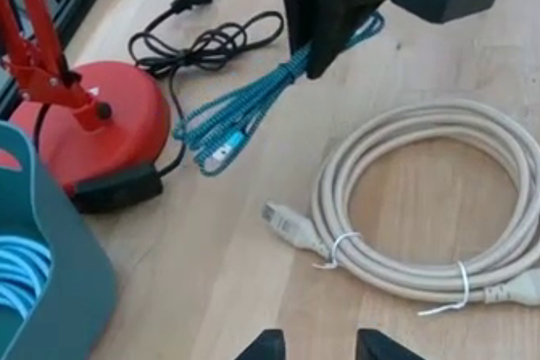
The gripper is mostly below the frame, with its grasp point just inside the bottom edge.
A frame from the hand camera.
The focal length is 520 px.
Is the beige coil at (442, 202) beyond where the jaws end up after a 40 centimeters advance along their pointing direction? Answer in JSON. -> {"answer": false}
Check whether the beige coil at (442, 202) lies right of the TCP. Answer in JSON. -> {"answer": true}
